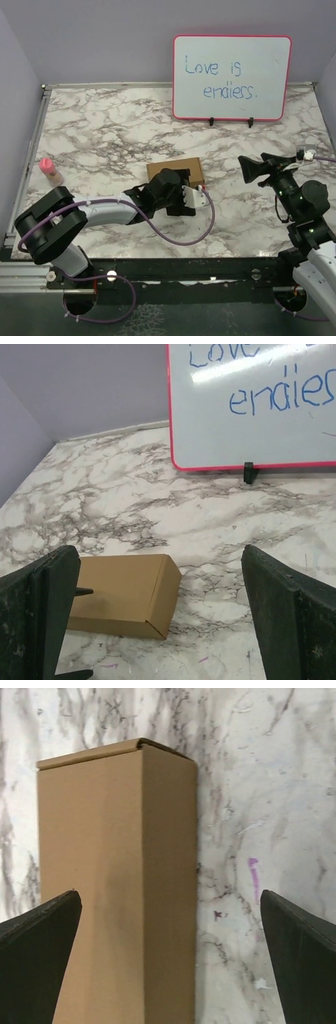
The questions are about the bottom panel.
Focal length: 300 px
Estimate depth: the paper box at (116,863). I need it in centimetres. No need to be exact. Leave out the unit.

16

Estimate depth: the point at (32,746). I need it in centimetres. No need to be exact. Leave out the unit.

29

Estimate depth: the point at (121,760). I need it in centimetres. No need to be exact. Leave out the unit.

16

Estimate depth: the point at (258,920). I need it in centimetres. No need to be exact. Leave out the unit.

17

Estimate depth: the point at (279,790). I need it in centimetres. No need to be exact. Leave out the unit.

16

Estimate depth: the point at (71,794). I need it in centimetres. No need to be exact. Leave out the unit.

18

